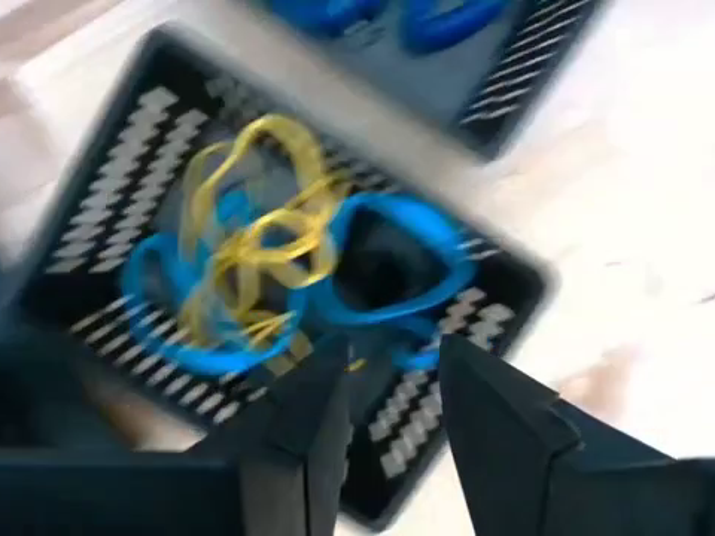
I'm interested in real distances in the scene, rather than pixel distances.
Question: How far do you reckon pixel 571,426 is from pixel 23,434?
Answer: They're about 8.0 inches apart.

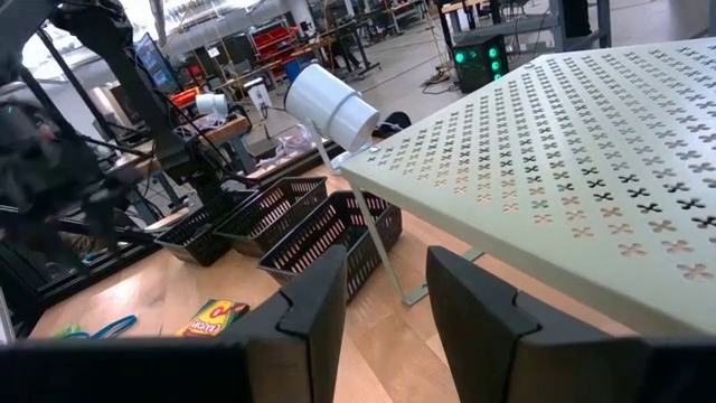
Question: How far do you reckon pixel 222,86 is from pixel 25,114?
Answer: They're about 147.4 inches apart.

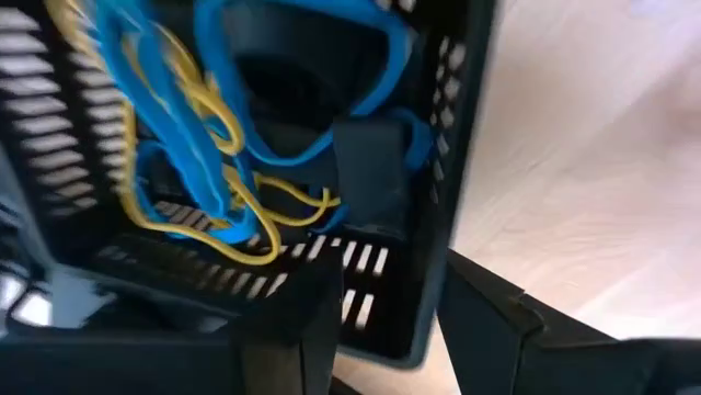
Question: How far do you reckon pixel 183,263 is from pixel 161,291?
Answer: They're about 0.5 inches apart.

